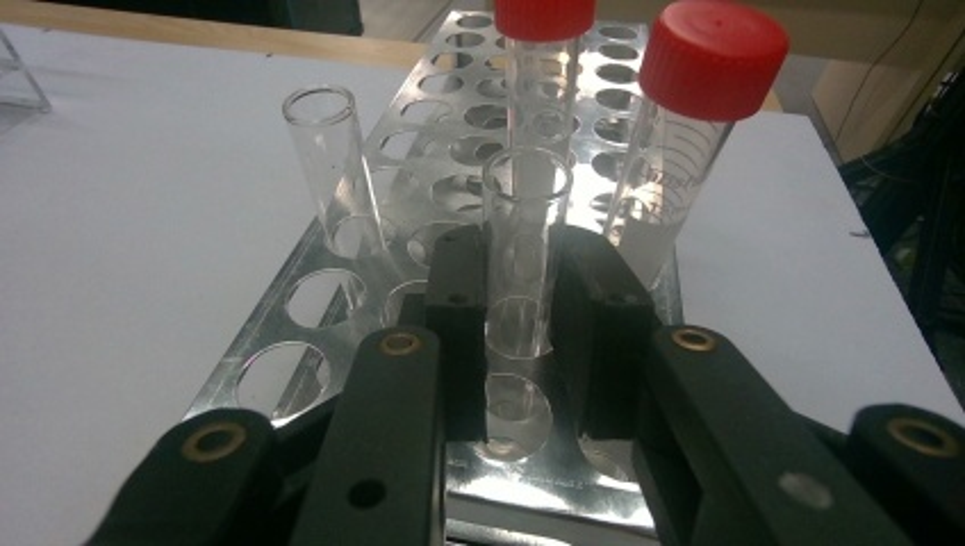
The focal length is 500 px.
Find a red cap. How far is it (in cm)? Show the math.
Location: (715, 53)
Edges: (650, 39), (773, 80)
Size in the image = sqrt((773 - 650)^2 + (80 - 39)^2) = 130 px
Actual size ≈ 2.0 cm
Depth = focal length * actual size / size in the image = 500 * 2.0 / 130 = 7.7 cm
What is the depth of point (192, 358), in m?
0.19
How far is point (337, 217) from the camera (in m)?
0.12
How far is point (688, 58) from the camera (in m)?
0.08
